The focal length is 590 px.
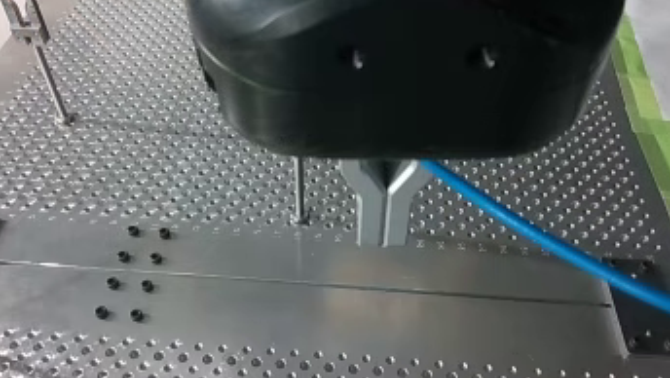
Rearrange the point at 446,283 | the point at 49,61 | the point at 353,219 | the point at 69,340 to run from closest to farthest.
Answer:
the point at 69,340 < the point at 446,283 < the point at 353,219 < the point at 49,61

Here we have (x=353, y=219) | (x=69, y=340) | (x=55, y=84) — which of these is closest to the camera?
(x=69, y=340)

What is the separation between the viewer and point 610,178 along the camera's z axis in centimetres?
64.3

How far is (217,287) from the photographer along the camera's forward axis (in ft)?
1.757

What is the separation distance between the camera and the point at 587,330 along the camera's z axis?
518mm

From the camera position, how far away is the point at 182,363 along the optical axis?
486mm

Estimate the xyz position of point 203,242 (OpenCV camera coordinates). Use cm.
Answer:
(-12.6, 5.1, 56.8)

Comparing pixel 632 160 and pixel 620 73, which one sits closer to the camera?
pixel 632 160

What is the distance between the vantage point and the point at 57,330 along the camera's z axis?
502 millimetres

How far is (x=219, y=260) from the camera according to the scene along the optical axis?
1.821 feet

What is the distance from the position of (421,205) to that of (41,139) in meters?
0.421

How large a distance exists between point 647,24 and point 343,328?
66.8 centimetres

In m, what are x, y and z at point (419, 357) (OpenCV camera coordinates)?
(0.071, 0.142, 0.496)

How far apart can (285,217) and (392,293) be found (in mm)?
133

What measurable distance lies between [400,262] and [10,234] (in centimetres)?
37.2

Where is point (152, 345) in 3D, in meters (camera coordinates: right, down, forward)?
(-0.152, 0.131, 0.497)

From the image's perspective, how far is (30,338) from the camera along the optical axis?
1.639 feet

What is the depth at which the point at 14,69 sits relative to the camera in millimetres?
738

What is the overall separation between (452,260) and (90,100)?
45.7 centimetres

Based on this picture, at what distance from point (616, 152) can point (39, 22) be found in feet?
2.040

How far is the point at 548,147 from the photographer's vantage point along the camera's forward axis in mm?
677

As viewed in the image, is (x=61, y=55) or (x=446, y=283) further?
(x=61, y=55)

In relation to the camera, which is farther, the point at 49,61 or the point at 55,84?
the point at 49,61
